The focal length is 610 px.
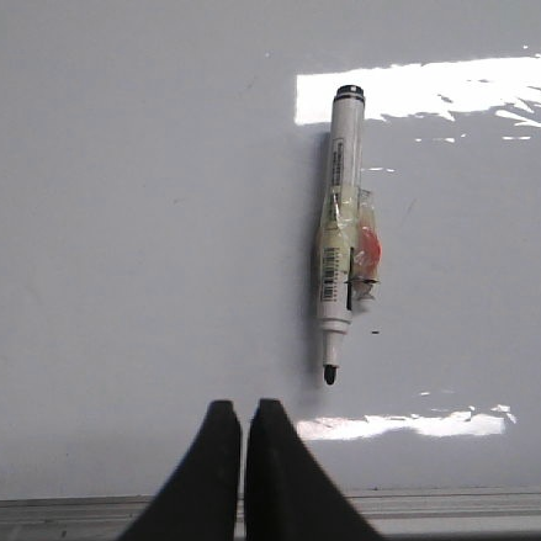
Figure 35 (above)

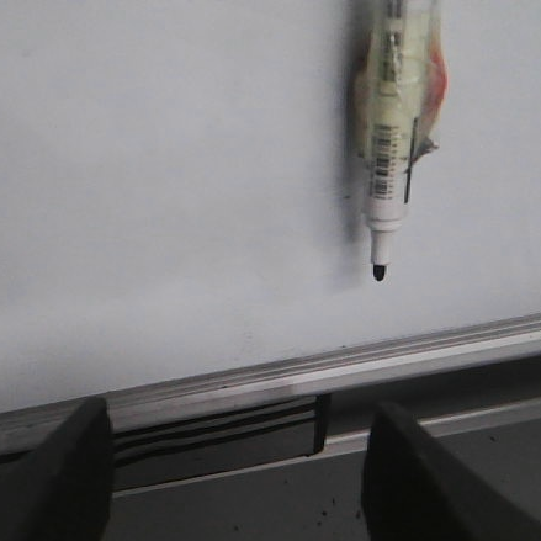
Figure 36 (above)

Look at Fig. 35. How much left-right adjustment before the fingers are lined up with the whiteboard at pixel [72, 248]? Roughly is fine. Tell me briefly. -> Around 8cm left.
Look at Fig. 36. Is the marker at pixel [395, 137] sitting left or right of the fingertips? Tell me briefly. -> Should be right.
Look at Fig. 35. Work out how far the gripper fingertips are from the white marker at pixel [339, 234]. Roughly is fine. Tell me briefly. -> 16cm from the fingertips.
